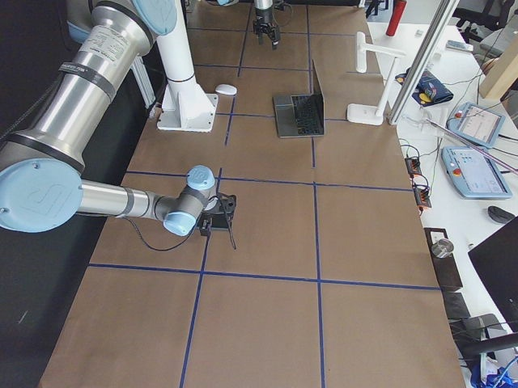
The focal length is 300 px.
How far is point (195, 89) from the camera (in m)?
1.344
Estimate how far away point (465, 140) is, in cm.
150.1
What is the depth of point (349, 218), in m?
1.148
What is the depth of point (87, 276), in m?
1.013
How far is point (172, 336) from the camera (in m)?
0.909
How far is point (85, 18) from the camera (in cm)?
62.5
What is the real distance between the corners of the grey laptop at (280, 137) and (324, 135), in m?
0.205
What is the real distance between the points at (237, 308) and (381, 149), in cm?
92.8
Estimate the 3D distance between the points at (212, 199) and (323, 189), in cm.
51.6
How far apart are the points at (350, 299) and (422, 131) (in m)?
1.050
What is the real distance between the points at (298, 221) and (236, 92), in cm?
80.5
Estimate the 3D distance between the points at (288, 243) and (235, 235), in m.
0.195
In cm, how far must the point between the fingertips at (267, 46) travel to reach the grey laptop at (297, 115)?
34.5
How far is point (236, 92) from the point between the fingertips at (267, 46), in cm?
29.0
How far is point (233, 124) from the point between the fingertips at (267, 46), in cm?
38.7
